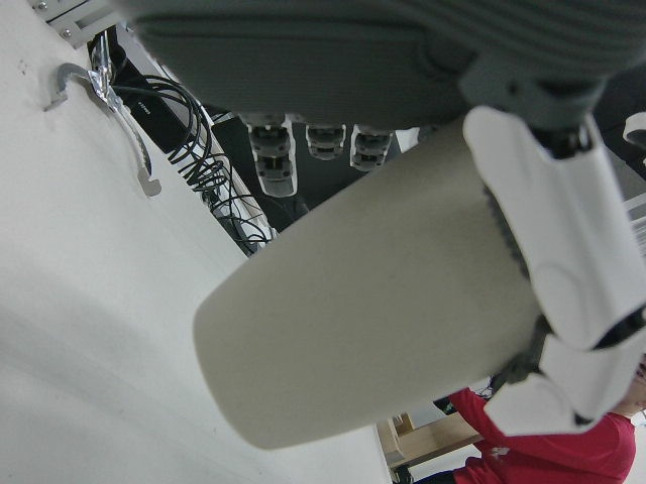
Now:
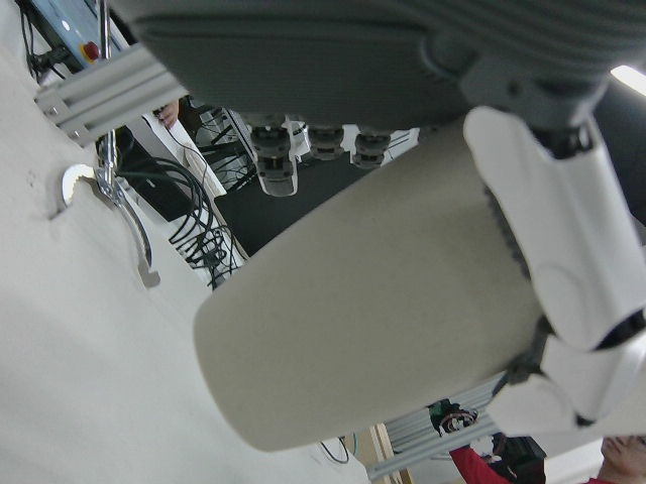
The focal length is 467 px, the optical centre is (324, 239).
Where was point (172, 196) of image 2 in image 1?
[168, 123]
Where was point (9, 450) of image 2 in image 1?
[17, 312]
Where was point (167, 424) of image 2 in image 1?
[173, 323]
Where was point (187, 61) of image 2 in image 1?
on the gripper
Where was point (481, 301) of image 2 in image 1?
moved
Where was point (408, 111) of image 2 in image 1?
on the gripper
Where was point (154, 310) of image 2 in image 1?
[156, 218]
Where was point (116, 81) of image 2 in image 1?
out of view
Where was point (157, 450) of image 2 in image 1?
[165, 344]
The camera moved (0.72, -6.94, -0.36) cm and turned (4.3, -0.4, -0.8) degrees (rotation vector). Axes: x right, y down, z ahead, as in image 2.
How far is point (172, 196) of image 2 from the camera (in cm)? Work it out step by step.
In image 1: (168, 123)
Lens distortion: small
Corrected for the turn = (168, 123) rotated by (-4.3, 0.4, 0.8) degrees = (175, 158)
Parallax in y = 158 − 196 = -38 px
Pixels from centre = 158 − 239 = -81 px
Depth = (focal length × move down − pixels from centre × move ahead) ÷ parallax = (467 × (-6.94) − (-81) × (-0.36)) ÷ (-38) = (-3240.98 − 29.16) ÷ (-38) = -3270.14 ÷ (-38) = 86.1 cm
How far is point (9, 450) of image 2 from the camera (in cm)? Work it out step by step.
In image 1: (17, 312)
Lens distortion: small
Corrected for the turn = (17, 312) rotated by (-4.3, 0.4, 0.8) degrees = (16, 344)
Parallax in y = 344 − 450 = -106 px
Pixels from centre = 344 − 239 = 105 px
Depth = (focal length × move down − pixels from centre × move ahead) ÷ parallax = (467 × (-6.94) − 105 × (-0.36)) ÷ (-106) = (-3240.98 − (-37.8)) ÷ (-106) = -3203.18 ÷ (-106) = 30.2 cm
